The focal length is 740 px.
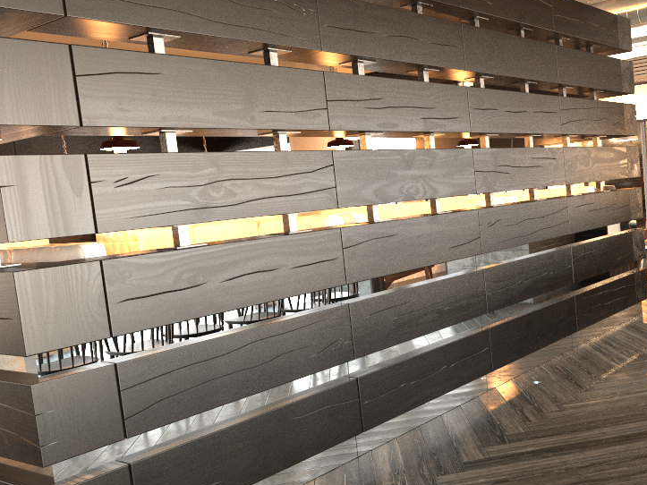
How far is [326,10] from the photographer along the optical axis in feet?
12.5

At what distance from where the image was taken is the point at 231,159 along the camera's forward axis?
3.39m

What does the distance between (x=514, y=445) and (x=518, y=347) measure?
4.35 ft

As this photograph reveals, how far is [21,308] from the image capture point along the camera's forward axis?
2807 mm

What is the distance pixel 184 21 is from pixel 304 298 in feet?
4.36

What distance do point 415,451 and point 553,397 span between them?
1.07 m

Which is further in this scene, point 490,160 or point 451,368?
point 490,160

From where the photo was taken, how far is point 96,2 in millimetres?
3019

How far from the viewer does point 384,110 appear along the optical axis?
4073 mm

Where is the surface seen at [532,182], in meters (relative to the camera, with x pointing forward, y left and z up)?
(5.13, -1.46, 0.43)

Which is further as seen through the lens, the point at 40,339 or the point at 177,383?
the point at 177,383

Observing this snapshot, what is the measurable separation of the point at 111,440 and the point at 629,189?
4.97 metres

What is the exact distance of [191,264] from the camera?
3.24 meters

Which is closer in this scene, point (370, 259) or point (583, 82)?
point (370, 259)

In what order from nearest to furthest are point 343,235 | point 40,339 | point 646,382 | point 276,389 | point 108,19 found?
point 40,339 → point 108,19 → point 276,389 → point 343,235 → point 646,382

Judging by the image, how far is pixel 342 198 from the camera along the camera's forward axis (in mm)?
3836

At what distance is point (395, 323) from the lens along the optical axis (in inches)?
161

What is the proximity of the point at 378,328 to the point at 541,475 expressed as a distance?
1175 millimetres

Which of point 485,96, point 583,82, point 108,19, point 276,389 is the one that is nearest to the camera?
point 108,19

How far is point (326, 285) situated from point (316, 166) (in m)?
0.58

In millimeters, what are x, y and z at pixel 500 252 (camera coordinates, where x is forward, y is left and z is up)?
(4919, -1182, -67)

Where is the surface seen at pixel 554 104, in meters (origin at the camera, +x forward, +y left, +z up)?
(5.39, -1.70, 1.05)

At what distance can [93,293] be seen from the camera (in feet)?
9.75
